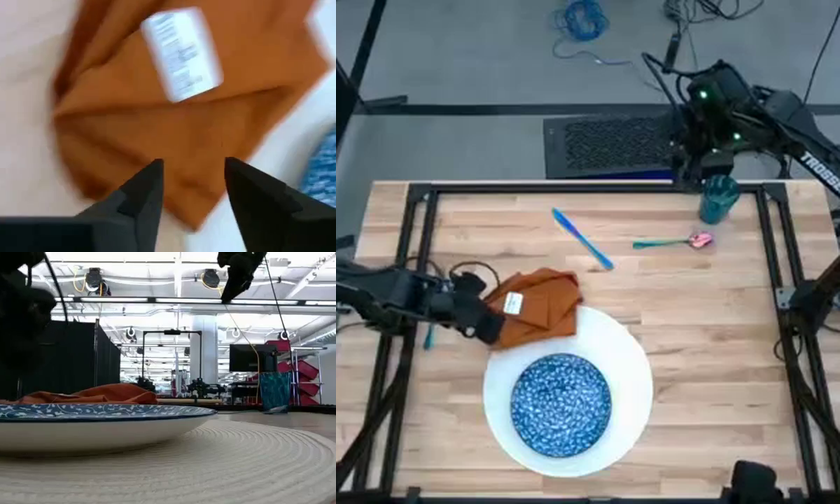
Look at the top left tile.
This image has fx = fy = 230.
Operator: Is point column 45, row 106 more than 20 centimetres from where the picture was taken?
Robot: nope
Operator: Is point column 22, row 210 or point column 256, row 86 the nearer one? Reply in plain English.
Robot: Measured from the camera, the closer of point column 22, row 210 and point column 256, row 86 is point column 22, row 210.
Operator: what depth is the cloth near column 188, row 119 at
Reply in plain English.
Robot: From the viewpoint of this photo, the cloth near column 188, row 119 is 15.8 centimetres away.
